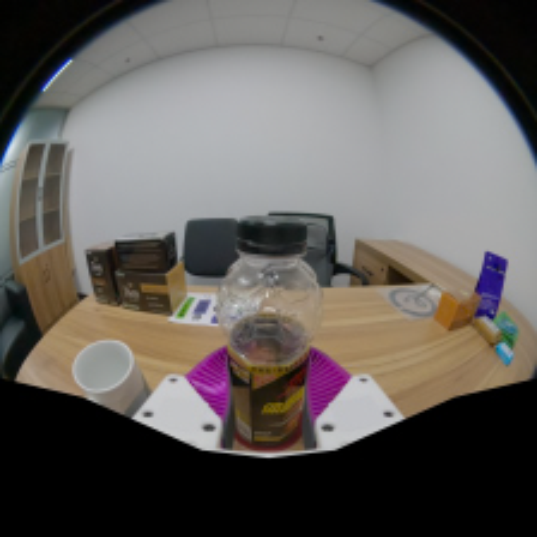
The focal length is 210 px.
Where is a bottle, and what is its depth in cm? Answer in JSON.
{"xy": [269, 303], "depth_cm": 10.7}
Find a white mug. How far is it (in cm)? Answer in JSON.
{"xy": [109, 372], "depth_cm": 18.0}
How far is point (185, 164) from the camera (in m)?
1.433
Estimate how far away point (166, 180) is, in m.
1.462
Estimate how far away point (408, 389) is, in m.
0.220
